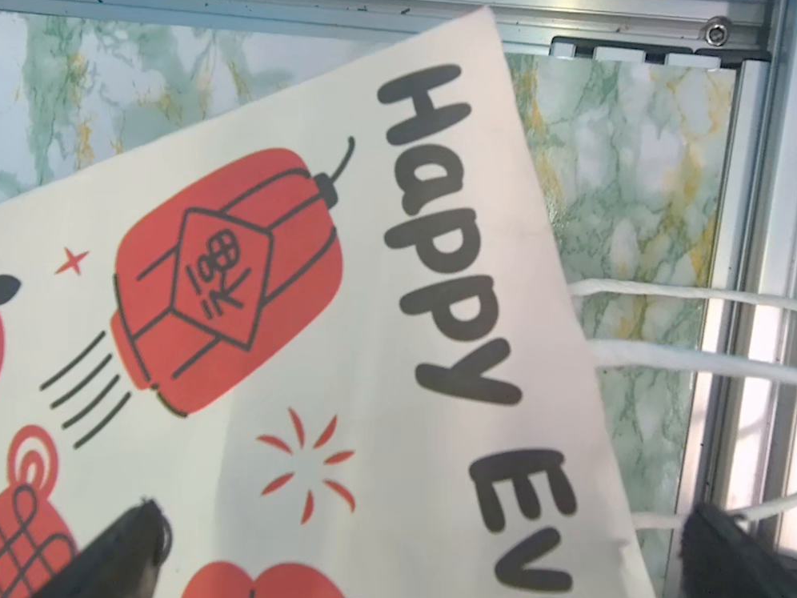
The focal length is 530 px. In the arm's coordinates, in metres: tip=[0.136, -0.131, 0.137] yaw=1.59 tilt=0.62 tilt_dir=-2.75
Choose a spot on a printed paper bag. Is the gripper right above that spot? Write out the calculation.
Printed paper bag: at (260, 330)
Where the gripper would land: (424, 511)
Error right in the image ≈ -0.036 m
Error up in the image ≈ 0.032 m
Image right, in the arm's axes = (cos(yaw), sin(yaw)) = (cos(1.59), sin(1.59)) = (-0.019, 1.000)
Image up, in the arm's axes = (-sin(yaw), cos(yaw)) = (-1.000, -0.019)
Move = error right × image right + error up × image up = -0.036 × (-0.019, 1.000) + 0.032 × (-1.000, -0.019) = (-0.031, -0.037) m
Target = tip + move = (0.136, -0.131) + (-0.031, -0.037) = (0.105, -0.168) m
Distance to move = √((-0.031)² + (-0.037)²) = 0.048 m
Lined up (within 0.02 m)? 0.048 ≥ 0.02, so no
